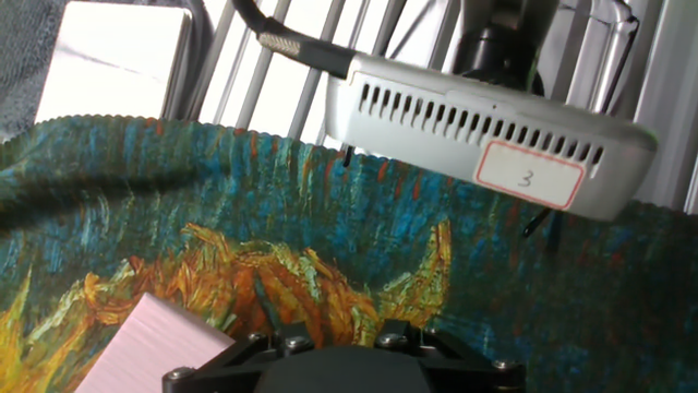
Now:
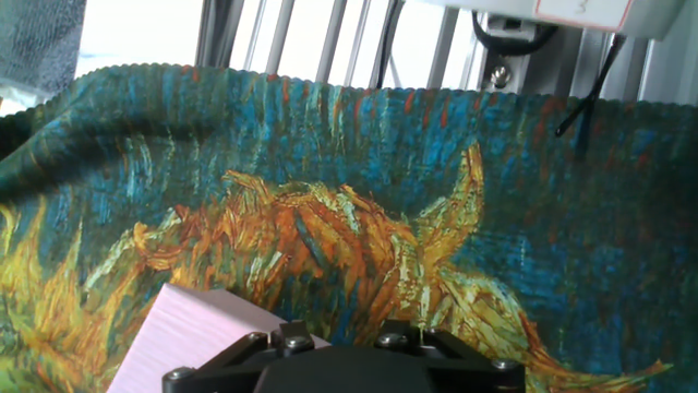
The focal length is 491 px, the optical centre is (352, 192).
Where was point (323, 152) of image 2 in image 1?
[289, 211]
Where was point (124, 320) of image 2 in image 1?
[65, 377]
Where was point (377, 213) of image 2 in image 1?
[340, 282]
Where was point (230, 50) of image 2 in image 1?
[201, 99]
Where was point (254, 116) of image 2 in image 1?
[220, 170]
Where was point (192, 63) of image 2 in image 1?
[157, 116]
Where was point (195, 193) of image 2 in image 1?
[152, 245]
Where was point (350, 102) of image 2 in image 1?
[321, 162]
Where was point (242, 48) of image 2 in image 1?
[213, 97]
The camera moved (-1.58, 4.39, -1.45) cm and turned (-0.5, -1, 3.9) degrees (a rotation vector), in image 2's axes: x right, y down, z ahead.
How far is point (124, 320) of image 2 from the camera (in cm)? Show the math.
Same point in image 1: (65, 377)
Lens distortion: small
With the camera's turn undone = (65, 377) rotated by (0.5, 1, -3.9) degrees = (90, 389)
Shift in y = 389 - 320 = 69 px
Pixels from centre = 389 - 192 = 197 px
Depth = (focal length * move down - pixels from centre * move ahead) / shift = (491 * 4.39 - 197 * (-1.45)) / 69 = (2155.49 - (-285.65)) / 69 = 2441.14 / 69 = 35.4 cm
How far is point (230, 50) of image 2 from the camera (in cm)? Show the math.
Same point in image 1: (201, 99)
Lens distortion: small
With the camera's turn undone = (201, 99) rotated by (0.5, 1, -3.9) degrees = (204, 105)
Shift in y = 105 - 50 = 55 px
Pixels from centre = 105 - 192 = -87 px
Depth = (focal length * move down - pixels from centre * move ahead) / shift = (491 * 4.39 - (-87) * (-1.45)) / 55 = (2155.49 - 126.15) / 55 = 2029.34 / 55 = 36.9 cm
